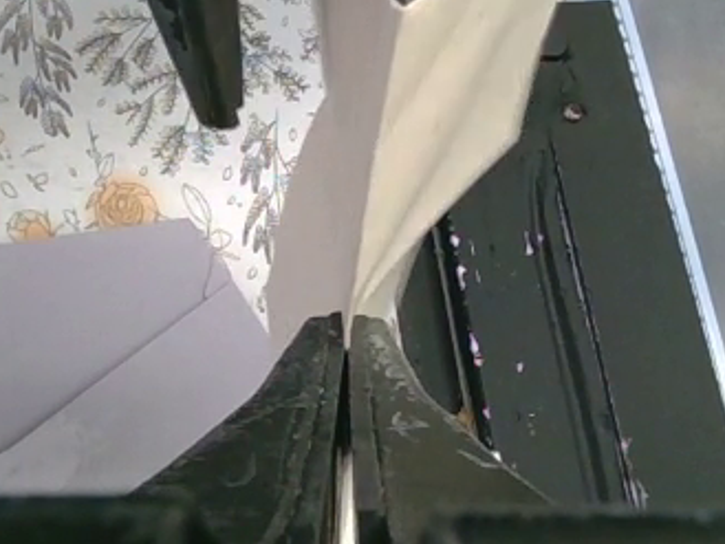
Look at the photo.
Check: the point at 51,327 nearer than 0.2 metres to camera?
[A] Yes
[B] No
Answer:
[B]
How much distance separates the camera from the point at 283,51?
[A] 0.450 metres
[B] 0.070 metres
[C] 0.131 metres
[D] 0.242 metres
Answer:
[A]
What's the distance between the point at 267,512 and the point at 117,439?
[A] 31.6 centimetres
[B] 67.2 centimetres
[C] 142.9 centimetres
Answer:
[A]
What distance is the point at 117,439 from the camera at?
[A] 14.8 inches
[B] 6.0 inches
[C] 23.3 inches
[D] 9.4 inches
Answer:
[A]
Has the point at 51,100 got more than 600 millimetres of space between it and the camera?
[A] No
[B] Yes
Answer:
[A]
